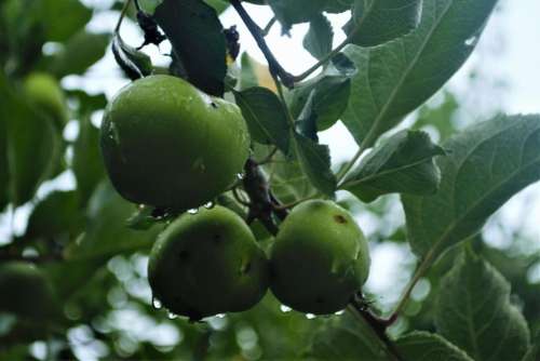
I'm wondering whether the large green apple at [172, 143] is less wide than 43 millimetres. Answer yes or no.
No.
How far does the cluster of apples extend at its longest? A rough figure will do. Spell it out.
One hundred twenty-seven millimetres.
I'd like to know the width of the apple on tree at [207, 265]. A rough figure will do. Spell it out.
Fifty millimetres.
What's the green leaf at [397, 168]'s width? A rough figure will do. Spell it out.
Twenty-five millimetres.
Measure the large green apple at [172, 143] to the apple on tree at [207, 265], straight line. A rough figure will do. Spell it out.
Seventy millimetres.
